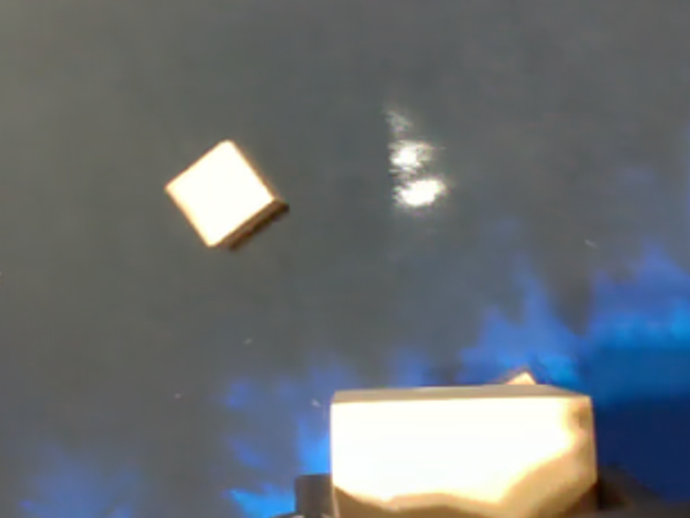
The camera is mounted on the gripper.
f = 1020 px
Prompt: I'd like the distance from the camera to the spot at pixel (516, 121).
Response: Approximately 40.5 cm.

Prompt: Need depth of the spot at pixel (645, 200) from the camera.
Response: The depth is 39.9 cm.

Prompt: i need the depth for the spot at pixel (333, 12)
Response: It's 41.2 cm away.

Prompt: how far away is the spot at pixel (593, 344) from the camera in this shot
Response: Approximately 40.2 cm.

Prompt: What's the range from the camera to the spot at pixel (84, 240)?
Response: 42.7 cm.

